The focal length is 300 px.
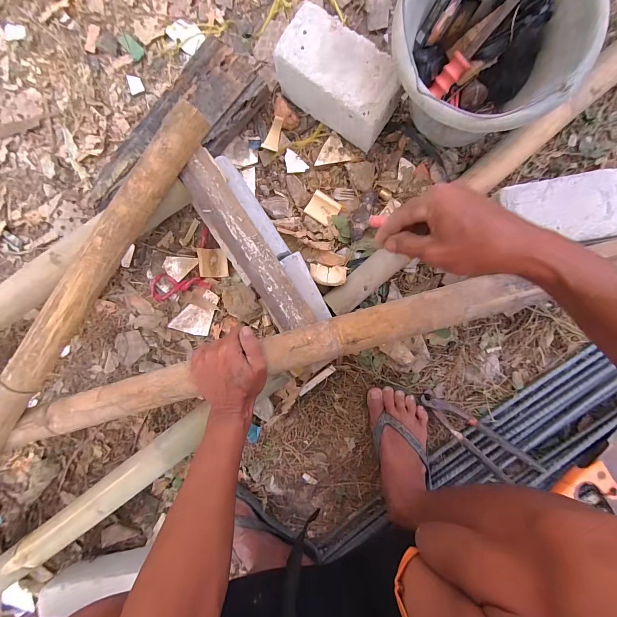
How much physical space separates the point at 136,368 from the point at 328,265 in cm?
45.3

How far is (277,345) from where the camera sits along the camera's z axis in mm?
459

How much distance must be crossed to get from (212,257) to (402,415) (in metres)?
0.473

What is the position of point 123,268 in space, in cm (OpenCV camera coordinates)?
(-37.4, -8.0, 61.9)

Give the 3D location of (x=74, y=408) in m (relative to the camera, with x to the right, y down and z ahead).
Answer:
(-0.385, 0.166, 0.498)

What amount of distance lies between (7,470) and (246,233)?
0.737 m

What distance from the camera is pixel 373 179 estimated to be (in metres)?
0.583

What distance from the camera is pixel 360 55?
1.578 feet

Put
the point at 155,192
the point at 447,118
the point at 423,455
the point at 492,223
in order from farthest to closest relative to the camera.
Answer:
the point at 423,455
the point at 155,192
the point at 447,118
the point at 492,223

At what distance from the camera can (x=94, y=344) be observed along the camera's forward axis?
24.96 inches

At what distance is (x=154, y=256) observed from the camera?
24.43 inches

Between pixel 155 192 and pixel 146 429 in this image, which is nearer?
pixel 155 192

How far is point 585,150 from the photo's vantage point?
0.517 metres

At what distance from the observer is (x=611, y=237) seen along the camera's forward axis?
443 mm

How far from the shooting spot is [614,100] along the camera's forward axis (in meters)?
0.511

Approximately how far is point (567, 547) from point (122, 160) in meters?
0.746

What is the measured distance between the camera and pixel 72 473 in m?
0.643

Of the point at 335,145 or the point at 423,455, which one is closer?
the point at 423,455

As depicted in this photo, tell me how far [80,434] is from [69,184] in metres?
0.521

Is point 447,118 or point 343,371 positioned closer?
point 447,118

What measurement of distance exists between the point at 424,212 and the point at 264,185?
0.400 m

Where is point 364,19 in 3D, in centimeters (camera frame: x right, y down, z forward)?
(10.3, -52.7, 56.3)

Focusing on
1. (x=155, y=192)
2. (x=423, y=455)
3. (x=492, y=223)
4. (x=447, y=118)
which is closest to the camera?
(x=492, y=223)
